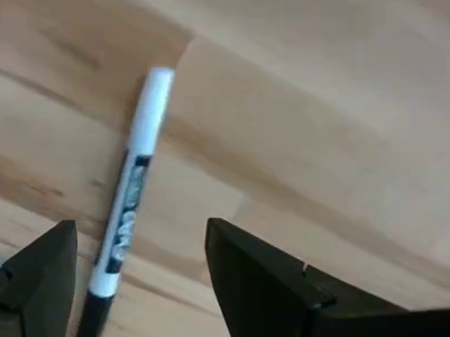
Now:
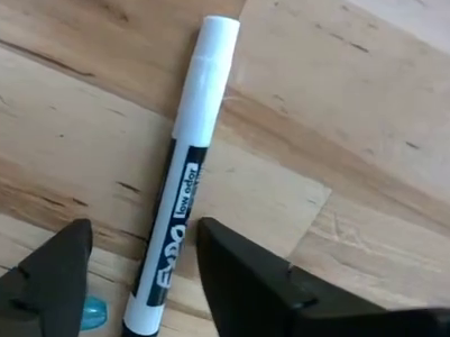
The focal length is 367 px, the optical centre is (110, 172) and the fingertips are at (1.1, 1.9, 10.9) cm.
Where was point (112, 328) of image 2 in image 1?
[79, 293]
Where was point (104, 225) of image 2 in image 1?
[75, 211]
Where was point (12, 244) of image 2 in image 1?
[8, 219]
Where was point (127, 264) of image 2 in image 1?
[92, 242]
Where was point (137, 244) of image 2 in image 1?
[98, 226]
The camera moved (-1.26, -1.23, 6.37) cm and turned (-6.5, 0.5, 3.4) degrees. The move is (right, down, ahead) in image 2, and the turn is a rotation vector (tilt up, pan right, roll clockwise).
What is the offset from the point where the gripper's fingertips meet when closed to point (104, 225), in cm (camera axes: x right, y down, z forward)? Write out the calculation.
Same point in image 1: (75, 211)
Lens distortion: small
With the camera's turn undone = (75, 211) rotated by (6.5, -0.5, -3.4) degrees = (73, 171)
Shift in y = 171 - 225 = -54 px
Pixels from centre = 171 - 172 = -1 px
Depth = (focal length * move down - pixels from centre * move ahead) / shift = (367 * (-1.23) - (-1) * 6.37) / (-54) = (-451.41 - (-6.37)) / (-54) = -445.04 / (-54) = 8.2 cm
Right of the camera = (x - centre x) * depth / focal length = (104 - 110) * 8.2 / 367 = -0.1 cm
Down from the camera = (y - centre y) * depth / focal length = (225 - 172) * 8.2 / 367 = 1.2 cm
From the fingertips = (right, down, depth) - fingertips = (-0.1, 1.2, 8.2) - (1.1, 1.9, 10.9) = (-1.2, -0.7, -2.7) cm
Between the fingers? maybe
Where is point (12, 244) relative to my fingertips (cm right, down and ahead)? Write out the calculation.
Same point in image 1: (8, 219)
Lens distortion: small
With the camera's turn undone = (8, 219) rotated by (6.5, -0.5, -3.4) degrees = (7, 183)
Shift in y = 183 - 244 = -61 px
Pixels from centre = 183 - 172 = 11 px
Depth = (focal length * move down - pixels from centre * move ahead) / shift = (367 * (-1.23) - 11 * 6.37) / (-61) = (-451.41 - 70.07) / (-61) = -521.48 / (-61) = 8.5 cm
Right of the camera = (x - centre x) * depth / focal length = (12 - 110) * 8.5 / 367 = -2.3 cm
Down from the camera = (y - centre y) * depth / focal length = (244 - 172) * 8.5 / 367 = 1.7 cm
From the fingertips = (right, down, depth) - fingertips = (-2.3, 1.7, 8.5) - (1.1, 1.9, 10.9) = (-3.4, -0.2, -2.4) cm
Between the fingers? maybe
